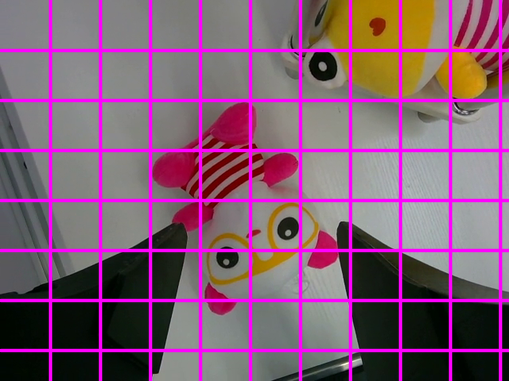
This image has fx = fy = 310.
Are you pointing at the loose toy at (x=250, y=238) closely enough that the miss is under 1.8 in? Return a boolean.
false
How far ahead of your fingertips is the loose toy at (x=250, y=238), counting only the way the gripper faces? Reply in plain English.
The approach-axis offset between the TCP and the loose toy at (x=250, y=238) is 2.4 in.
